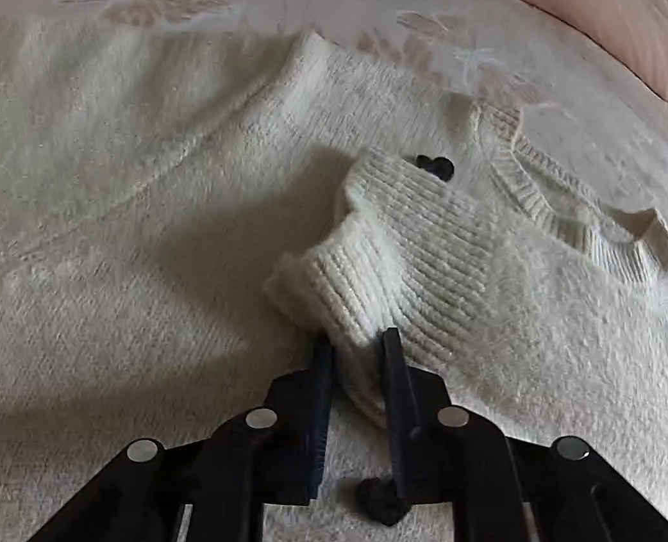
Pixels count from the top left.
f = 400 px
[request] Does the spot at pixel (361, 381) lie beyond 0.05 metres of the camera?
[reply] Yes
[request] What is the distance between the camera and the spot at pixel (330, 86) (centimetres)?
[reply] Close to 17.8 centimetres.
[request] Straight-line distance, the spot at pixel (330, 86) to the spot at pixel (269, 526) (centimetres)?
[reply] Straight line: 18.5 centimetres.
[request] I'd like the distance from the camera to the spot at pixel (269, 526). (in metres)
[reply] Maybe 0.095 metres.
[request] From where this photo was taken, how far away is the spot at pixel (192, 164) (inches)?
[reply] Close to 5.5 inches.
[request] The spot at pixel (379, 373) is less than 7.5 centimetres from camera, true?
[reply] No
